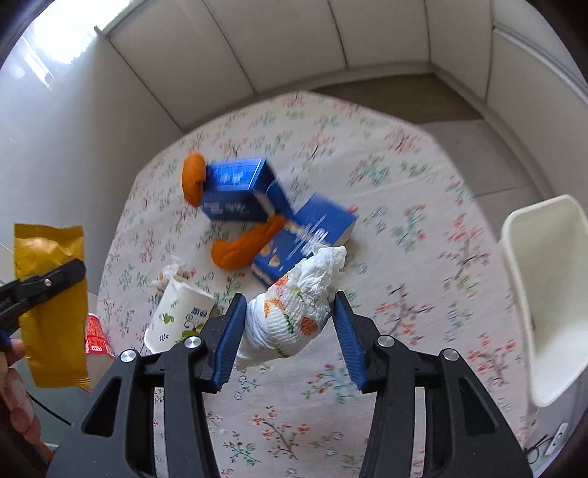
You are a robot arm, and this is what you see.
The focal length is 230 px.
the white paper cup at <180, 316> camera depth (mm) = 184
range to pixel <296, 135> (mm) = 302
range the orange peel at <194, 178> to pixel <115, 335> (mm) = 288
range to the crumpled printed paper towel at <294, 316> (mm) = 101
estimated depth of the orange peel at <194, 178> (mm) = 216
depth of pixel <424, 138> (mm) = 237
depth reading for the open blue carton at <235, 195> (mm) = 221
